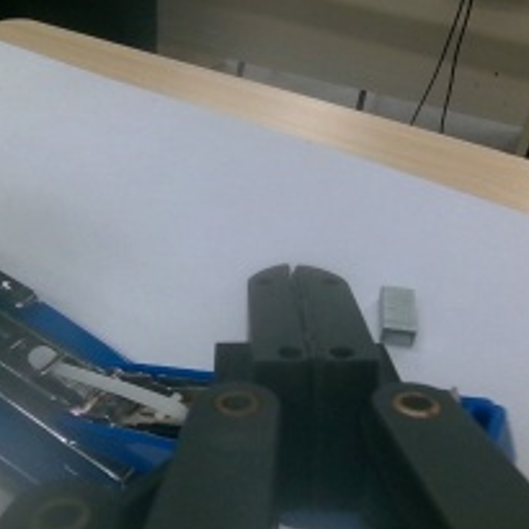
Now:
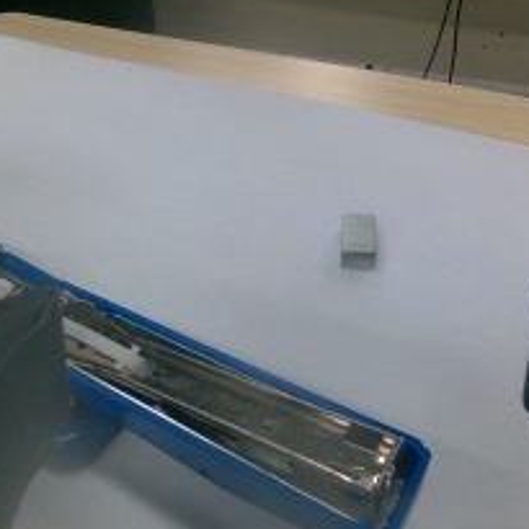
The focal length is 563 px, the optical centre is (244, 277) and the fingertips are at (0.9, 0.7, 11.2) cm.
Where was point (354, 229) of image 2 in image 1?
[394, 304]
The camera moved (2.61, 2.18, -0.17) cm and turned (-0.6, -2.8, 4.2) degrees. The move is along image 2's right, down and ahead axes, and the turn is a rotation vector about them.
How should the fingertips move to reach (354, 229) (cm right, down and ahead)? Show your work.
In image 1: (394, 304)
Lens distortion: small
Corrected for the turn = (394, 304) rotated by (0.6, 2.8, -4.2) degrees = (425, 286)
Parallax in x = 425 - 354 = 71 px
Pixels from centre = 425 - 244 = 181 px
Depth = (focal length · move right - pixels from centre · move ahead) / parallax = (563 · 2.61 - 181 · (-0.17)) / 71 = (1469.43 - (-30.77)) / 71 = 1500.2 / 71 = 21.1 cm
Right of the camera = (x - centre x) · depth / focal length = (354 - 244) · 21.1 / 563 = 4.1 cm
Down from the camera = (y - centre y) · depth / focal length = (229 - 277) · 21.1 / 563 = -1.8 cm
Offset = (right, down, depth) - fingertips = (4.1, -1.8, 21.1) - (0.9, 0.7, 11.2) = (3.2, -2.5, 9.9) cm
Would the fingertips close on that exact spot? no
